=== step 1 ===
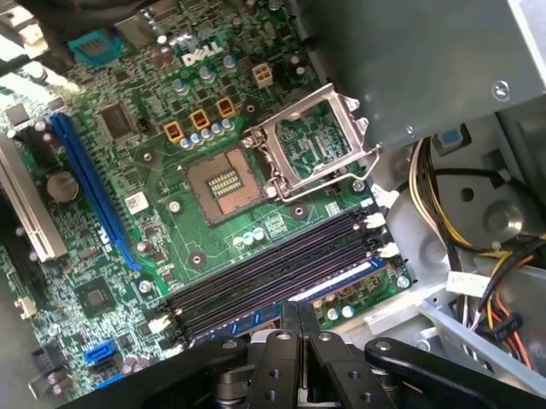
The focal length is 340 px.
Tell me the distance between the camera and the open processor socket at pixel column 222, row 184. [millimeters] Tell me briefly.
222 millimetres from the camera.

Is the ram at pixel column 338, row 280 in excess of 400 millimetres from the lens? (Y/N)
N

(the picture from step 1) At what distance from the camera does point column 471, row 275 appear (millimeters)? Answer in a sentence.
Its depth is about 202 millimetres.

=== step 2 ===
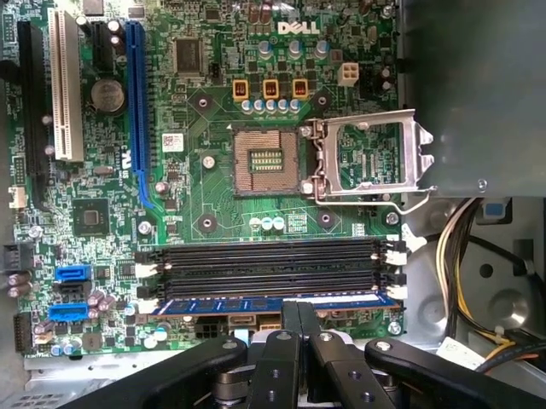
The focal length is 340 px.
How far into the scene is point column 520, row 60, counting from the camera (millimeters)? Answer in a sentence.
That's 127 millimetres.

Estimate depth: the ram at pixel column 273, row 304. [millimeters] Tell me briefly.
Roughly 199 millimetres.

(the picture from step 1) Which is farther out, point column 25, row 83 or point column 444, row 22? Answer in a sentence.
My answer is point column 25, row 83.

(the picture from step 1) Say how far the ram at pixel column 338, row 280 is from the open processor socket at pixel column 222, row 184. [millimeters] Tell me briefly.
Straight line: 95 millimetres.

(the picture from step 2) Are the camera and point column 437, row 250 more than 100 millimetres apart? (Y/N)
Y

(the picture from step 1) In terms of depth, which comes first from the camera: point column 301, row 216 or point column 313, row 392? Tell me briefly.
Point column 313, row 392, by the look of it.

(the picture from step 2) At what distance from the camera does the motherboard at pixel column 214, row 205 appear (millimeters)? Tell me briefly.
Roughly 212 millimetres from the viewpoint.

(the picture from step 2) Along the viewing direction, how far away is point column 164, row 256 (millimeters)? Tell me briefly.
202 millimetres from the camera.

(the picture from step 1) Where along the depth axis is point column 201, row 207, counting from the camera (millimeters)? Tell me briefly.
Depth: 220 millimetres.

